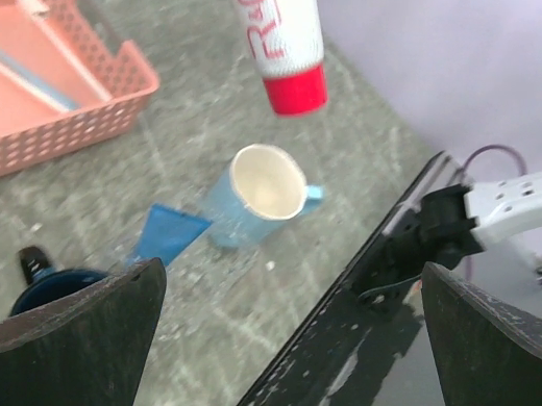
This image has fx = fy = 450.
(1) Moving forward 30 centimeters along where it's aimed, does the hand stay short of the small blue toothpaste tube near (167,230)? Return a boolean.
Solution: False
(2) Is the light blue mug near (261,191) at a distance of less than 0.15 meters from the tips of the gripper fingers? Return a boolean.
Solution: False
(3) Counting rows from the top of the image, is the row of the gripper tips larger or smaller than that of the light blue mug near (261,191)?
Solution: The row number is larger for the gripper tips.
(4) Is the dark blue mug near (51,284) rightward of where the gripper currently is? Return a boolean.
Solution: False
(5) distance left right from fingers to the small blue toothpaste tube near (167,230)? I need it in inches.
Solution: Just about 4.1 inches to the left.
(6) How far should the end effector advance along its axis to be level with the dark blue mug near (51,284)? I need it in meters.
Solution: The dark blue mug near (51,284): 0.087 meters.
